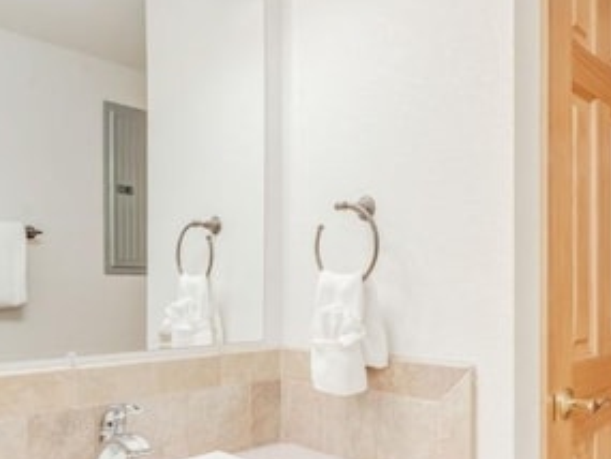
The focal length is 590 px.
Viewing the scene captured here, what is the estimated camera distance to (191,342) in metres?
1.39

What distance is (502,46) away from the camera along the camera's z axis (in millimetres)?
1125

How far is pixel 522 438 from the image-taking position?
1.05m

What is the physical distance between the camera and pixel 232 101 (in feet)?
5.04

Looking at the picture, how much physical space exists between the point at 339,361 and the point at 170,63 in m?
0.79

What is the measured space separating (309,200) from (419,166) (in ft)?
1.13

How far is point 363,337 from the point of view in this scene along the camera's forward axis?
4.00ft

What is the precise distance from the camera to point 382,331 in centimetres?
125

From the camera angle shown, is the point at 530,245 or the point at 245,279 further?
the point at 245,279

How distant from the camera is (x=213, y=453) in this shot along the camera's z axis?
1309 millimetres

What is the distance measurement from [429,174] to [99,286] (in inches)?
28.7

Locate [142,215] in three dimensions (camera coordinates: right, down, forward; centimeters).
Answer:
(-35, -2, 136)

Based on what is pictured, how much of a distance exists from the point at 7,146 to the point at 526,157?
0.98 m

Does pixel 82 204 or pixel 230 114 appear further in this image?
pixel 230 114

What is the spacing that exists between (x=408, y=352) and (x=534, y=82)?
23.4 inches

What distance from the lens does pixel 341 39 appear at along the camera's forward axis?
1.45 m

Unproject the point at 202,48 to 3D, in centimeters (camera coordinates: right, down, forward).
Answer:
(-24, -43, 151)

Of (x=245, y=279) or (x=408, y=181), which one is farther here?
(x=245, y=279)

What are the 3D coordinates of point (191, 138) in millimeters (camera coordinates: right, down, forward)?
(-258, -205, 1454)

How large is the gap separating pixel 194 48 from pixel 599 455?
1375mm

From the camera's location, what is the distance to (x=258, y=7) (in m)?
1.59
